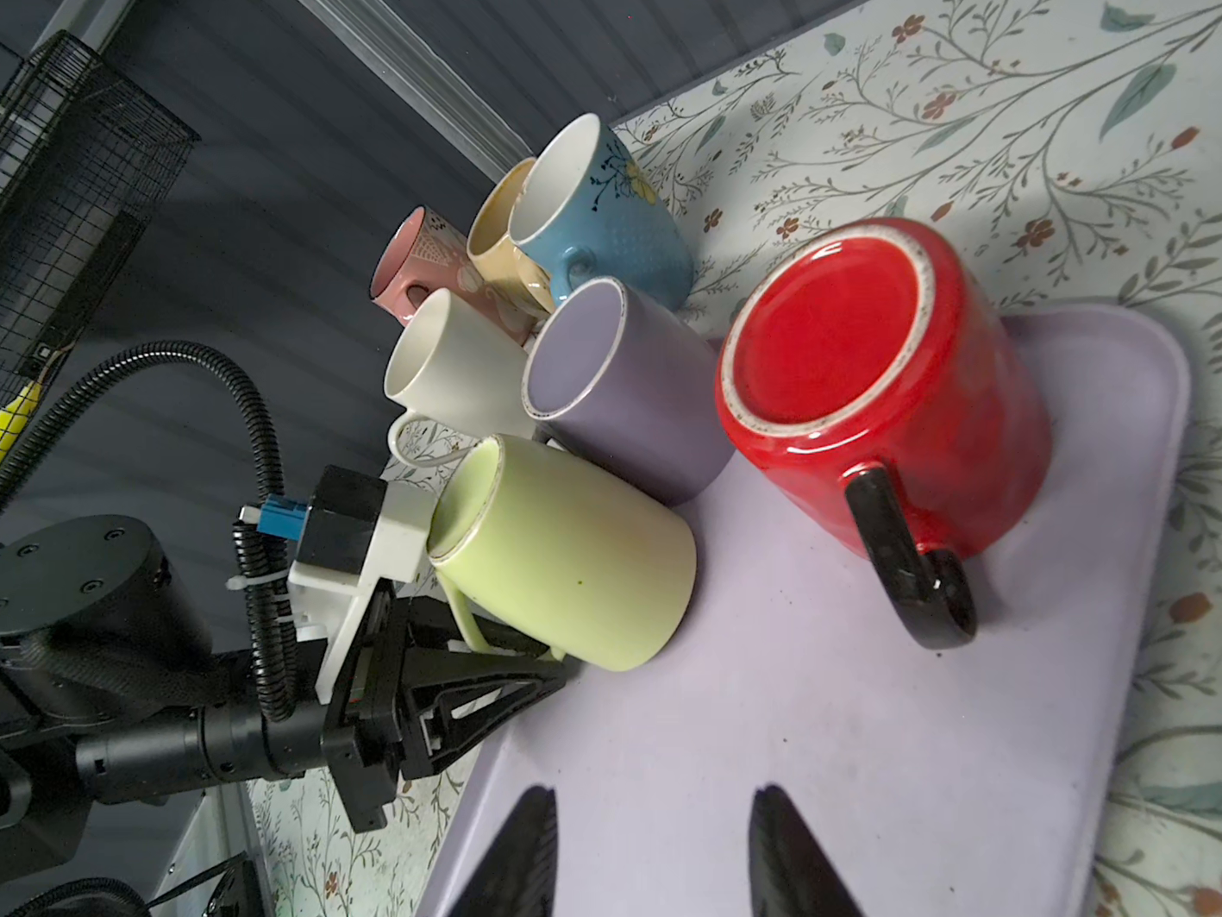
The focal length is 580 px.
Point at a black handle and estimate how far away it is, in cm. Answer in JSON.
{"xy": [928, 589], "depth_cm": 16.3}
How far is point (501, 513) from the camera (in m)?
0.23
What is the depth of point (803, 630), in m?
0.24
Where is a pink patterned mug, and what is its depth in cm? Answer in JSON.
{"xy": [422, 266], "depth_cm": 45.7}
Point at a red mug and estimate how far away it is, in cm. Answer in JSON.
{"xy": [882, 405], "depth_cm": 15.2}
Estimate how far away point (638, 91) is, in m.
0.59
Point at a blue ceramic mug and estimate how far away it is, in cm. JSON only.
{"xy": [594, 222], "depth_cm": 32.2}
